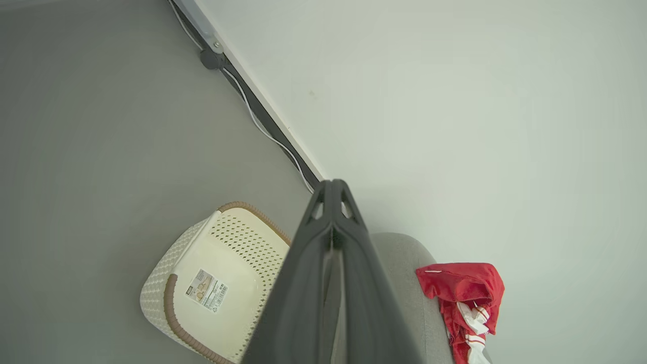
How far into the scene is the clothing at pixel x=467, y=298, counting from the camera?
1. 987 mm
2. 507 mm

2. 507 mm

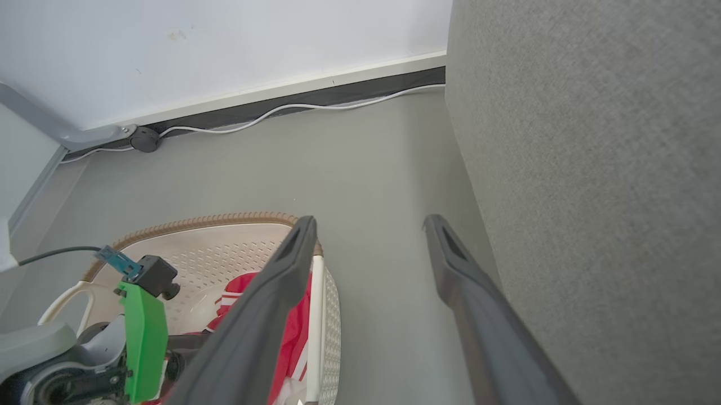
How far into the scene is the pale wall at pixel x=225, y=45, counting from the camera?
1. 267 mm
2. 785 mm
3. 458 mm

3. 458 mm

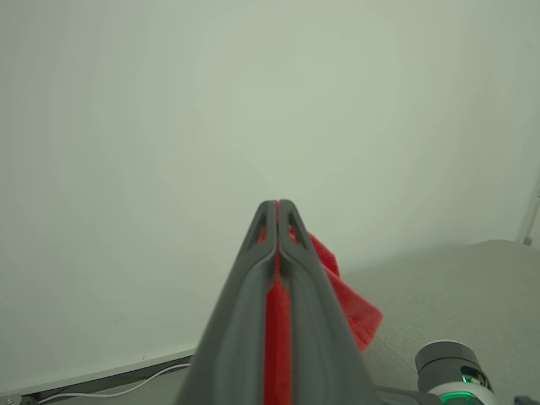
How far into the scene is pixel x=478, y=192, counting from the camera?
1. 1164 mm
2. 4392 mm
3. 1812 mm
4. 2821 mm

1. 1164 mm

